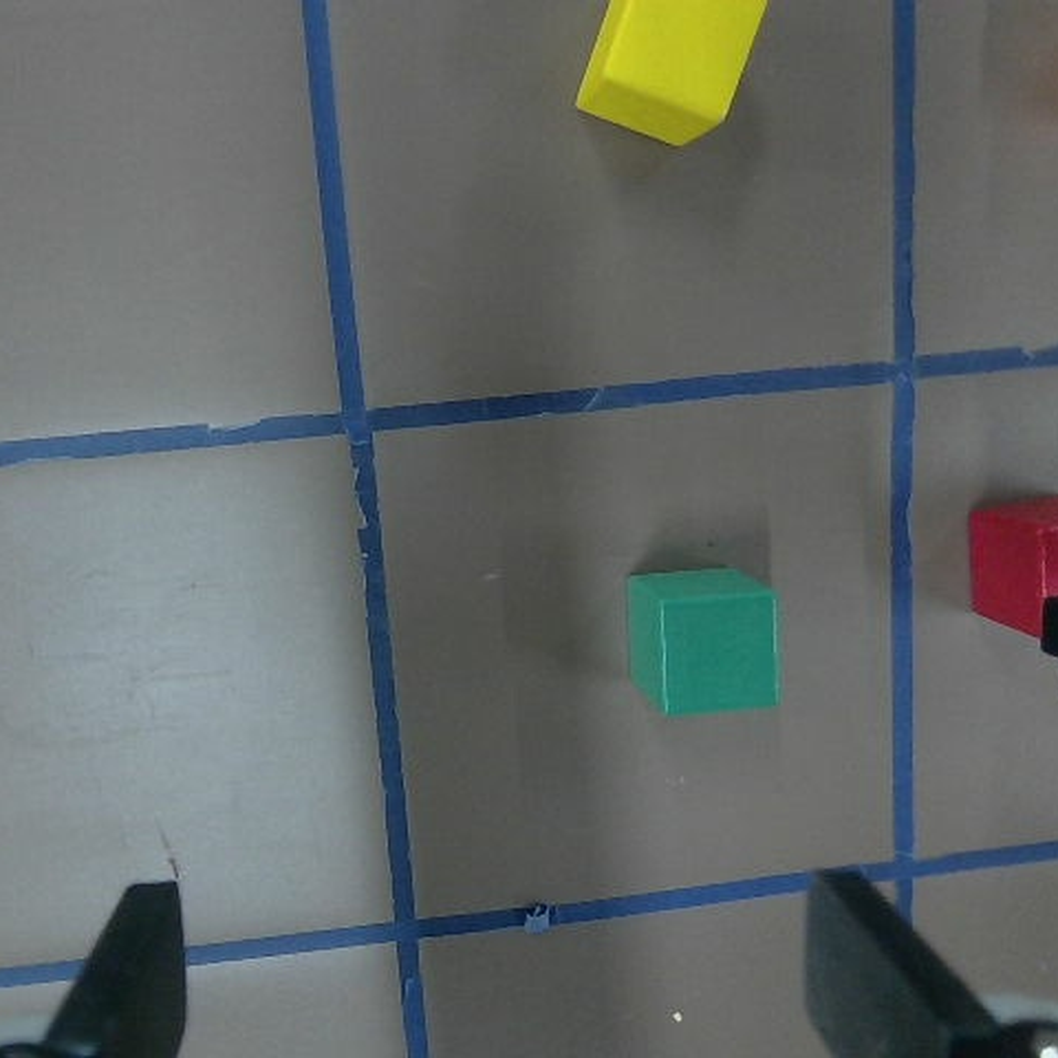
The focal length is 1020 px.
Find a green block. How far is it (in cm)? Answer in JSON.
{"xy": [702, 627], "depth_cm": 41.0}
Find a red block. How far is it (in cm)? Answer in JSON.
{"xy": [1034, 549], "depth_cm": 42.1}
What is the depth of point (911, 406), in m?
0.452
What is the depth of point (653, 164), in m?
0.426
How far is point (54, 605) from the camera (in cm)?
44.0
